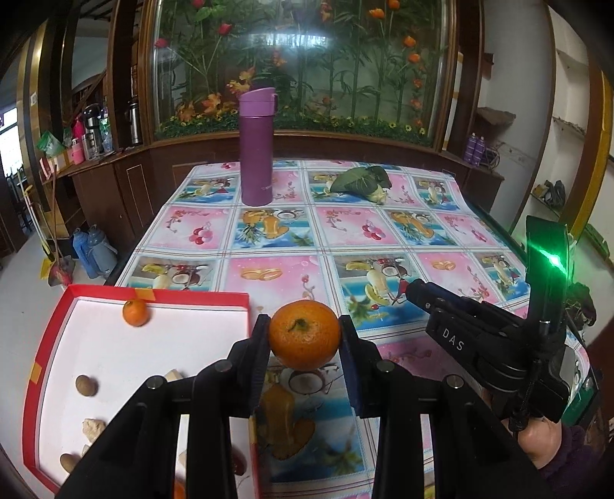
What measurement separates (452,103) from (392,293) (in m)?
1.681

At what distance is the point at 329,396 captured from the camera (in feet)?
0.631

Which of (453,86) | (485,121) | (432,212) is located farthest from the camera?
(485,121)

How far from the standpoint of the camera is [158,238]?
33.9cm

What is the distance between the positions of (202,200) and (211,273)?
0.735 ft

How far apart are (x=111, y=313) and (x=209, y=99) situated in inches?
49.73

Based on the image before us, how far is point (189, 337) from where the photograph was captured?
0.716ft

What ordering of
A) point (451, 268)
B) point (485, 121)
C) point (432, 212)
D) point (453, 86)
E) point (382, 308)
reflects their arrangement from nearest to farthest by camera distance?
point (382, 308), point (451, 268), point (432, 212), point (453, 86), point (485, 121)

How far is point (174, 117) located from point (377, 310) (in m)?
1.462

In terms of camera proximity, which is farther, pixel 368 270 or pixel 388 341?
pixel 368 270

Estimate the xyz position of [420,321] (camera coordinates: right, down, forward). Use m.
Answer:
(0.145, 0.077, 0.263)

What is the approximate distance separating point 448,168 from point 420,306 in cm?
151.0

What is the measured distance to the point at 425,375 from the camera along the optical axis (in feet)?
0.680

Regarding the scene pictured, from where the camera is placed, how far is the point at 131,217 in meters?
1.200

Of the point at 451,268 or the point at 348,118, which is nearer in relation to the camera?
the point at 451,268

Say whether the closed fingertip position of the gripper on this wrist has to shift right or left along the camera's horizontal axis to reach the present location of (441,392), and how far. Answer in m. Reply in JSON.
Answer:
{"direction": "right", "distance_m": 0.048}

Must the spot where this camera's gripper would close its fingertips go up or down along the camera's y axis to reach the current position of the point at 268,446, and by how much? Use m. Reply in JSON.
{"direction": "down", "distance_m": 0.122}

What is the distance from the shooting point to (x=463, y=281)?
1.058ft

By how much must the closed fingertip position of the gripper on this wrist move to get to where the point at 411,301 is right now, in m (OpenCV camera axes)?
(0.103, 0.005, 0.078)

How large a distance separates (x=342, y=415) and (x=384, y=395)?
0.145 metres

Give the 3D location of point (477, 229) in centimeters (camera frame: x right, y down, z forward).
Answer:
(42.6, -7.5, 46.7)

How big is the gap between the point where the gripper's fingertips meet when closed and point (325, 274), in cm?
19.0

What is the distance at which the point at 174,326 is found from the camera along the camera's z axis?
8.83 inches

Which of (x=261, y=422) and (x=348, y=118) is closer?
(x=261, y=422)

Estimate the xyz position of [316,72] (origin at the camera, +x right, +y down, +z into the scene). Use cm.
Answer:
(6.5, -104.3, 101.3)

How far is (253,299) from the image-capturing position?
0.278 m

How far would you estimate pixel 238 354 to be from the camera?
88 millimetres
